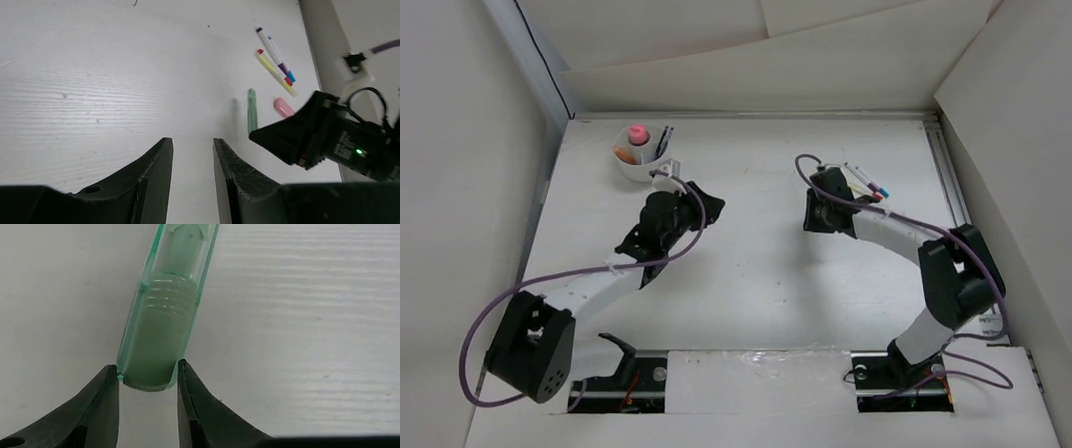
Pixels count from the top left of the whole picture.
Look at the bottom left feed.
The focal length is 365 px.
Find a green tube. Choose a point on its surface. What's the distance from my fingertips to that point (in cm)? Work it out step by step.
Where the fingertips would meet: at (148, 371), depth ≈ 14.9 cm
Green tube: at (174, 313), depth ≈ 13.9 cm
Ahead = object depth − fingertip depth = 13.9 − 14.9 = -1.0 cm
Right of the fingertips ≈ 1.0 cm
Down from the fingertips ≈ -2.4 cm
Distance = √(ahead² + right² + down²) = √((-1.0)² + 1.0² + (-2.4)²) = 2.8 cm
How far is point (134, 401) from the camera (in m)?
0.195
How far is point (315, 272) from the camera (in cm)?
16.3
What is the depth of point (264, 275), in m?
0.167
